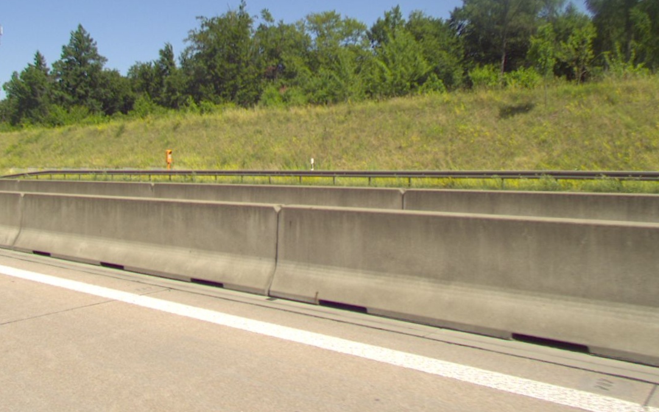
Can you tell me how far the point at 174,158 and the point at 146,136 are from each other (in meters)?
8.10

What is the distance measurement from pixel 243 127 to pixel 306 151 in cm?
945

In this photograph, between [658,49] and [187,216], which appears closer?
[187,216]

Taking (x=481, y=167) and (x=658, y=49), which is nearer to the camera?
(x=481, y=167)

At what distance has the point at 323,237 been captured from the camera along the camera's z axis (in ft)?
22.0

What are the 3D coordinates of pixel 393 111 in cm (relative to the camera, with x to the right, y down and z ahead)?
(392, -577, 3845)

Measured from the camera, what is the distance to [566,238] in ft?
17.6

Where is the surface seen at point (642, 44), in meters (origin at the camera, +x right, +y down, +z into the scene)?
(26.06, -13.33, 54.04)

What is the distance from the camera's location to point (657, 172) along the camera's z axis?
25992mm

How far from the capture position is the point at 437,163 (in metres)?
31.8

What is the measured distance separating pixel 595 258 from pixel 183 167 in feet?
127

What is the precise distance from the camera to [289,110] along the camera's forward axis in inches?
1942

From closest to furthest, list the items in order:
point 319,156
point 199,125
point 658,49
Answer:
point 319,156 < point 199,125 < point 658,49

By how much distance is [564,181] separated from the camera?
24399mm

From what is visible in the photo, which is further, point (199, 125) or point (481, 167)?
point (199, 125)

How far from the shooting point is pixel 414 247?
6.11 metres

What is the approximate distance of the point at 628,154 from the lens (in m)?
27.5

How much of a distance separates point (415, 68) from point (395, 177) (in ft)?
56.9

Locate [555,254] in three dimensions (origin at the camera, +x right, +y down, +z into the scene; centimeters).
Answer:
(187, 38, 543)

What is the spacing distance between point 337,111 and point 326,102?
3506 mm

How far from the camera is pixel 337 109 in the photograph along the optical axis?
4173cm

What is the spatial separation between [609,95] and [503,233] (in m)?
29.3

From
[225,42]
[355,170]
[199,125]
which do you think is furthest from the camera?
[225,42]
